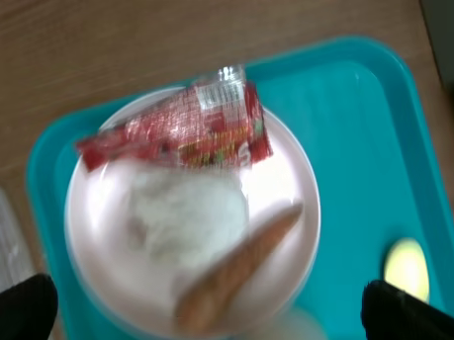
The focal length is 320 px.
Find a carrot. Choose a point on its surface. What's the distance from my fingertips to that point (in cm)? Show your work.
Where the fingertips would meet: pixel (207, 292), depth: about 9.5 cm
Carrot: pixel (234, 267), depth: about 23.1 cm
Forward = object depth - fingertip depth = 23.1 - 9.5 = 13.6 cm
Right of the fingertips: about 1.8 cm
Down from the fingertips: about 3.0 cm
Total distance = sqrt(forward^2 + right^2 + down^2) = sqrt(13.6^2 + 1.8^2 + 3.0^2) = 14.0 cm
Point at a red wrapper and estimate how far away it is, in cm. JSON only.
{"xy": [185, 130], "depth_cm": 21.9}
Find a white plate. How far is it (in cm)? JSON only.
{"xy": [92, 258], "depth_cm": 24.7}
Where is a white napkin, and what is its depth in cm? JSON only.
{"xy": [185, 212], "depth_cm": 23.1}
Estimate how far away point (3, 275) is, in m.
0.259
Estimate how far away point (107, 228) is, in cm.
25.4
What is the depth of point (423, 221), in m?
0.247
